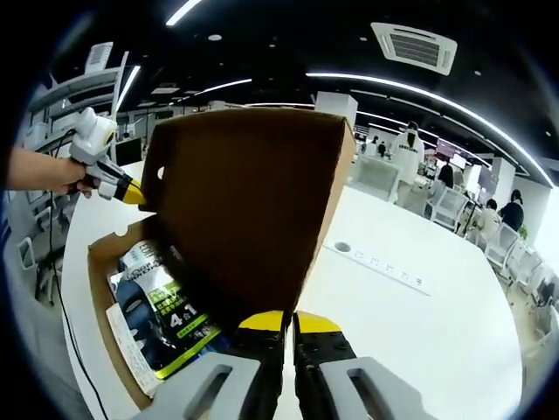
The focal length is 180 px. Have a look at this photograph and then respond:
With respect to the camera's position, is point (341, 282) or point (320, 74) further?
point (320, 74)

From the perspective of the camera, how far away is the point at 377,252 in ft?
1.42

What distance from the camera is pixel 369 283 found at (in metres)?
0.33

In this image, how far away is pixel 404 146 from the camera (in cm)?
199.2

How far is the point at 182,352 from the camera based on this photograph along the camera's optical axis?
0.396ft

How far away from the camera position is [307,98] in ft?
16.07

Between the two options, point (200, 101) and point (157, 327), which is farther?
point (200, 101)

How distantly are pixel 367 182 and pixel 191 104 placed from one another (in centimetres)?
693.1

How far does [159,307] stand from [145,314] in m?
0.02

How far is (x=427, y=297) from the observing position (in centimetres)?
29.7

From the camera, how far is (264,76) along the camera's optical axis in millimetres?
3693

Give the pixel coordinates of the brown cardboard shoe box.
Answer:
[109, 337]

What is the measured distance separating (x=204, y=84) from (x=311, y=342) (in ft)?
21.44

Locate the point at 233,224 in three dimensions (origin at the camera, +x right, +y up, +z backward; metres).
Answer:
(-0.052, 0.001, -0.171)

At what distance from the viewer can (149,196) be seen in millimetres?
249

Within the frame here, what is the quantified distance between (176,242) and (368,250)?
417 millimetres

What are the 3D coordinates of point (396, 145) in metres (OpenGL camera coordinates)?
(1.540, 1.137, -2.110)

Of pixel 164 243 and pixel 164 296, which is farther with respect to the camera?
pixel 164 243
